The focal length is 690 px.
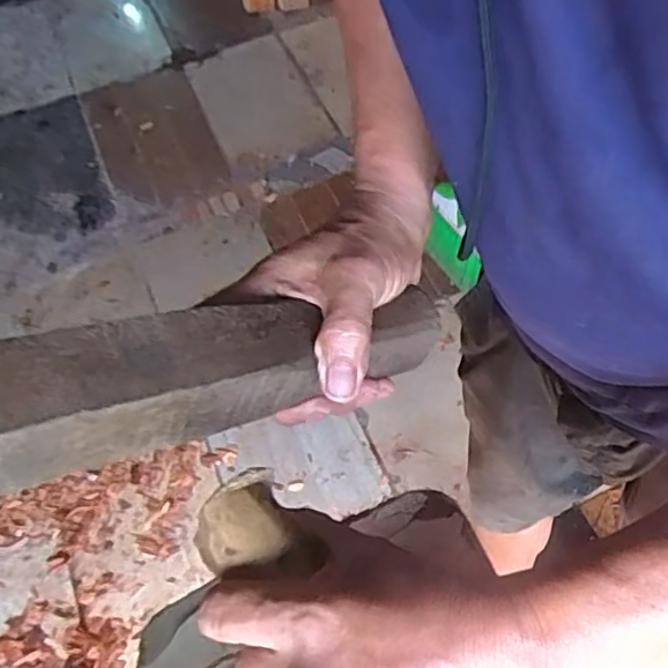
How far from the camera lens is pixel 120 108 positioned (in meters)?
2.317

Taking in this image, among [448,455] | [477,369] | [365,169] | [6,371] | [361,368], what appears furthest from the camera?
[448,455]

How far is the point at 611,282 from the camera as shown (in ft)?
1.003

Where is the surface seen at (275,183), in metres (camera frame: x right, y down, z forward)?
(-0.116, -0.376, 2.005)

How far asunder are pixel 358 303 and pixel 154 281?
1.601 m

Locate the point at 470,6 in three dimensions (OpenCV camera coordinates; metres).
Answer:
(0.054, -0.117, 0.268)

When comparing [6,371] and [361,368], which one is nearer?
[6,371]

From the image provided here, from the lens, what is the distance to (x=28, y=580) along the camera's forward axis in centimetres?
146.1

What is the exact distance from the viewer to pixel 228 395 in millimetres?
346

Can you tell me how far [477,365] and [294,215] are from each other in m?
1.368

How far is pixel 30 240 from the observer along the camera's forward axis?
209.7cm

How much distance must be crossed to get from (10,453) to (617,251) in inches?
10.11

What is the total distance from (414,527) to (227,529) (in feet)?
0.412

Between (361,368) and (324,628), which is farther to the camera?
(361,368)

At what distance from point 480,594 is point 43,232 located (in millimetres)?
1982

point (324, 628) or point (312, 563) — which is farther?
point (312, 563)

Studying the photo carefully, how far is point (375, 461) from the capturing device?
1.424 m

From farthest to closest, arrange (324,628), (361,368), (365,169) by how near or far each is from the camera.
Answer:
(365,169), (361,368), (324,628)

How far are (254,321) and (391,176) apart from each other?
0.122 metres

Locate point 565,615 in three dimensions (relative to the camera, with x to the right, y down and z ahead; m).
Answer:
(0.098, 0.120, 0.264)

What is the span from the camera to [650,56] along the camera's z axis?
0.693 ft

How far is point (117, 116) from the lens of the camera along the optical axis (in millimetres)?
2306

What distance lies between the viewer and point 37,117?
235.6cm
